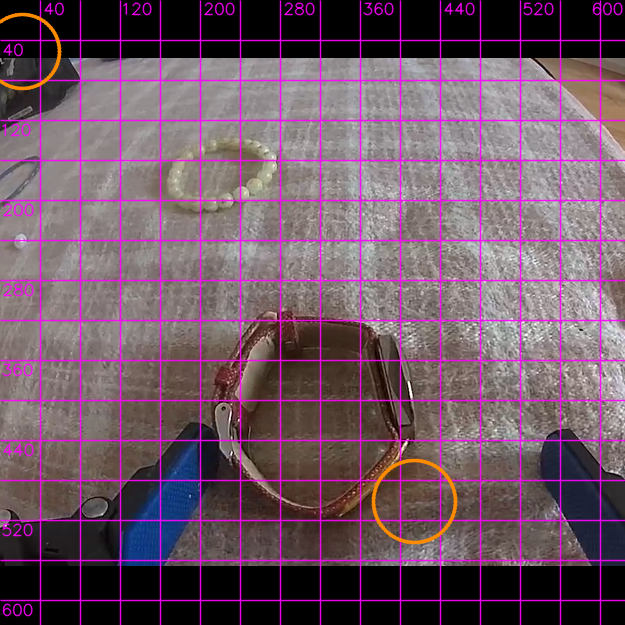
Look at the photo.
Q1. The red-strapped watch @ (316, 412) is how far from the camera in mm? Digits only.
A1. 119

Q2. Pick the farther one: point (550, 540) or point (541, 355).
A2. point (541, 355)

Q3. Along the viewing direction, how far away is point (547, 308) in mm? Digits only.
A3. 131

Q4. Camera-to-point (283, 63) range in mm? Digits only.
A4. 291

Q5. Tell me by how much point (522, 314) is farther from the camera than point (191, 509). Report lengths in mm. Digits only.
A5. 38

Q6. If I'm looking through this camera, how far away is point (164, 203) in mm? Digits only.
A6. 187

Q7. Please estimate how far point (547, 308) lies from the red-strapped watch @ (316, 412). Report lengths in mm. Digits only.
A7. 95

